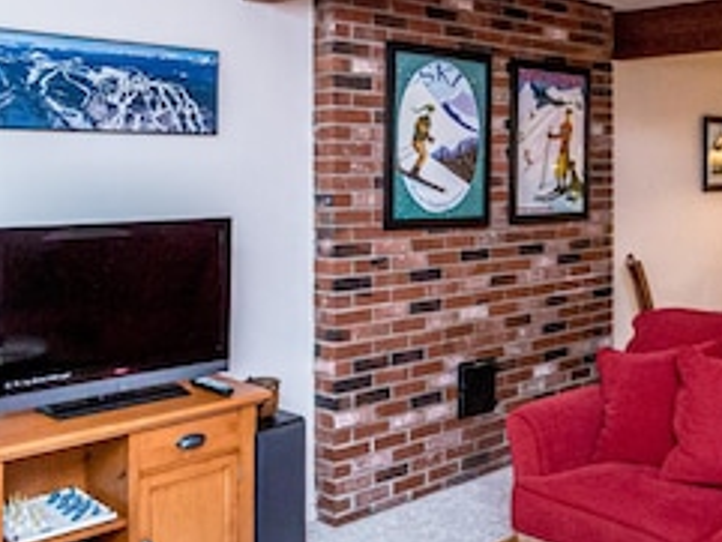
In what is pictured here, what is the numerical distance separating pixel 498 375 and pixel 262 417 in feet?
4.75

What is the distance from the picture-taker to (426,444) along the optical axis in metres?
4.13

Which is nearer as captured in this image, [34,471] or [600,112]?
[34,471]

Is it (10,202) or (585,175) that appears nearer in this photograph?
(10,202)

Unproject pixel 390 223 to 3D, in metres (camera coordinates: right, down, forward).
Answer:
(0.14, -0.21, 3.88)

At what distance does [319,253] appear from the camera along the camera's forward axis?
12.4 ft

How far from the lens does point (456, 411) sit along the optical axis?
166 inches

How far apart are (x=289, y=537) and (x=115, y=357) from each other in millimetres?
921

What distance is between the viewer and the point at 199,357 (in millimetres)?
3207

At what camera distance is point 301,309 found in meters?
3.78

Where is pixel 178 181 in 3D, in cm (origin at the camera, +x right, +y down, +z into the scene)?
(-65, -33, 337)

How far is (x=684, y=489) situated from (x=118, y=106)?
2.21 m

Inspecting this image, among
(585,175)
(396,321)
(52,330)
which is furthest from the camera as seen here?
(585,175)

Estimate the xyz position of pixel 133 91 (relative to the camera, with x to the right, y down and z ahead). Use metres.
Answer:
(-0.78, -0.63, 3.20)

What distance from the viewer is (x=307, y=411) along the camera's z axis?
3881mm

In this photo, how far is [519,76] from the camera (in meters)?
4.35

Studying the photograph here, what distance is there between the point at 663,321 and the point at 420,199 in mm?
1189

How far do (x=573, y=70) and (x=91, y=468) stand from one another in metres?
3.00

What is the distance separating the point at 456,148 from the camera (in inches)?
161

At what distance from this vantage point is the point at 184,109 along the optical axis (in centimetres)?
333

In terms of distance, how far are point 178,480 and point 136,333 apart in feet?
1.57

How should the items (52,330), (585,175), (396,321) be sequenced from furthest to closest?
(585,175) → (396,321) → (52,330)

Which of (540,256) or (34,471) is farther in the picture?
(540,256)
